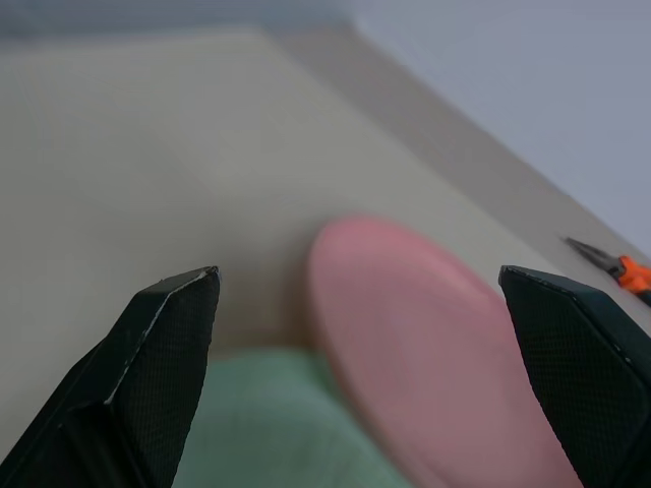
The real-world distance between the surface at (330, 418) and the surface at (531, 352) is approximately 12 cm.
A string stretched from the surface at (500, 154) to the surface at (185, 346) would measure 58 cm.
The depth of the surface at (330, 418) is 18 cm.
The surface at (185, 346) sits 8 cm from the camera.
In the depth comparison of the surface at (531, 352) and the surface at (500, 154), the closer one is the surface at (531, 352).
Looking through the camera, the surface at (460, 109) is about 58 cm away.
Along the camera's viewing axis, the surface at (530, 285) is 9 cm out.
